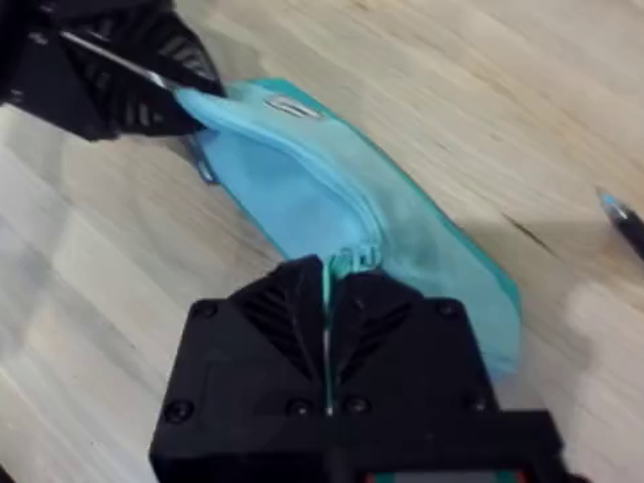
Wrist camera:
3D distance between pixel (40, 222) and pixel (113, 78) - 0.19 m.
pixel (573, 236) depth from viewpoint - 0.28 m.
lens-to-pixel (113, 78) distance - 0.24 m.
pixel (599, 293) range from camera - 0.28 m.
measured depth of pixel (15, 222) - 0.38 m.
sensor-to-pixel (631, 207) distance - 0.27 m.
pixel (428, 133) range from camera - 0.30 m.
